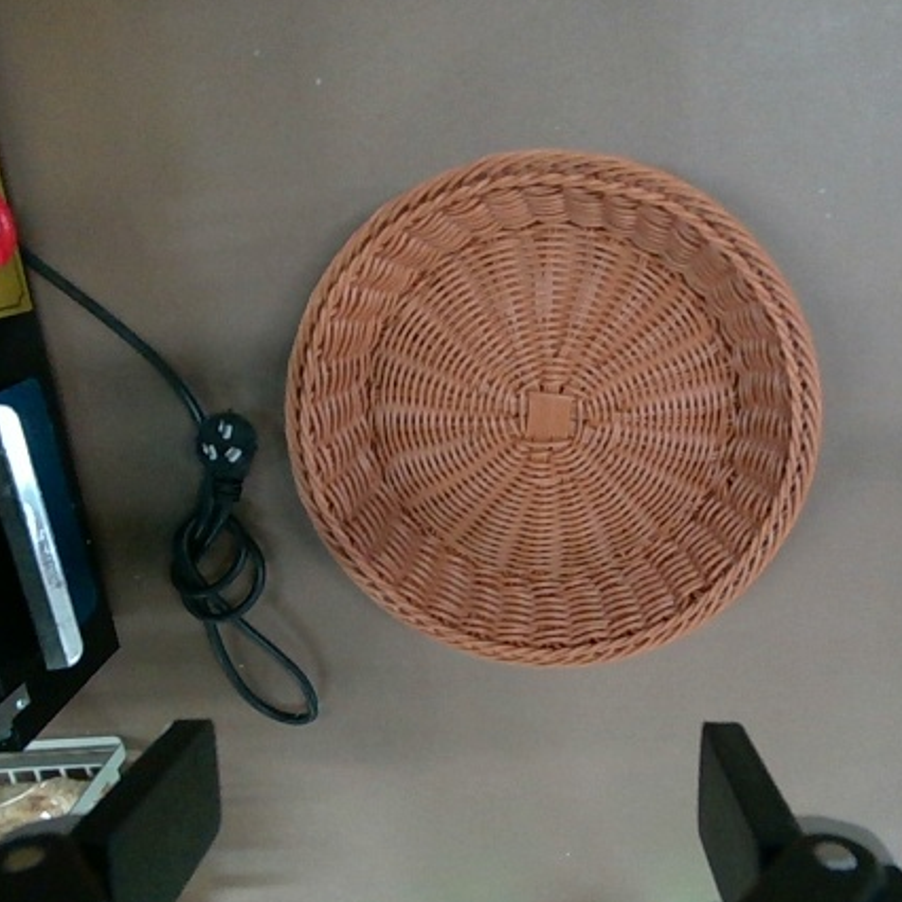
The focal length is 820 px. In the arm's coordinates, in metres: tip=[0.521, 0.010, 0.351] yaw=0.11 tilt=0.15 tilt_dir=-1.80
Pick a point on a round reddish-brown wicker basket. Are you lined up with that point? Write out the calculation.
Round reddish-brown wicker basket: at (555, 401)
Where the gripper would land: (530, 389)
Offset right in the image ≈ 0.014 m
Offset up in the image ≈ -0.008 m
Image right, in the arm's axes = (cos(yaw), sin(yaw)) = (cos(0.11), sin(0.11)) = (0.994, 0.110)
Image up, in the arm's axes = (-sin(yaw), cos(yaw)) = (-0.110, 0.994)
Move = offset right · image right + offset up · image up = 0.014 · (0.994, 0.110) + (-0.008) · (-0.110, 0.994) = (0.015, -0.006) m
New position = tip + move = (0.521, 0.010) + (0.015, -0.006) = (0.536, 0.004) m
Distance to move = √(0.015² + (-0.006)²) = 0.016 m
Lined up (within 0.02 m)? 0.016 < 0.02, so yes
